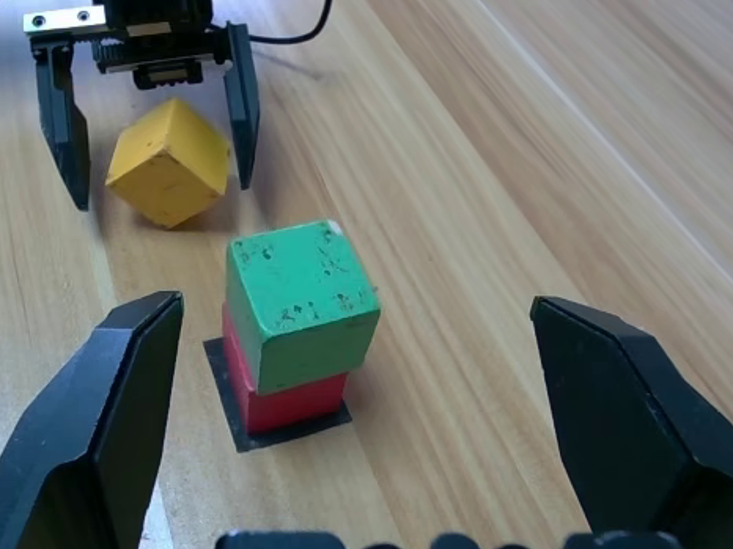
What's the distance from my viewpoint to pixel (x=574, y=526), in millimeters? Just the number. 248
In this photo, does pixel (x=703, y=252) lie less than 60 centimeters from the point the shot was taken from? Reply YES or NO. YES
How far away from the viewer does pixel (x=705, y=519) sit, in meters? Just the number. 0.085
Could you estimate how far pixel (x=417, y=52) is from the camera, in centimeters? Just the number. 42.5
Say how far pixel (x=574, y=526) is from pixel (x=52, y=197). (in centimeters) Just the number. 27.9
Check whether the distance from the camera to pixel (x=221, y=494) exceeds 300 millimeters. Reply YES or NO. NO
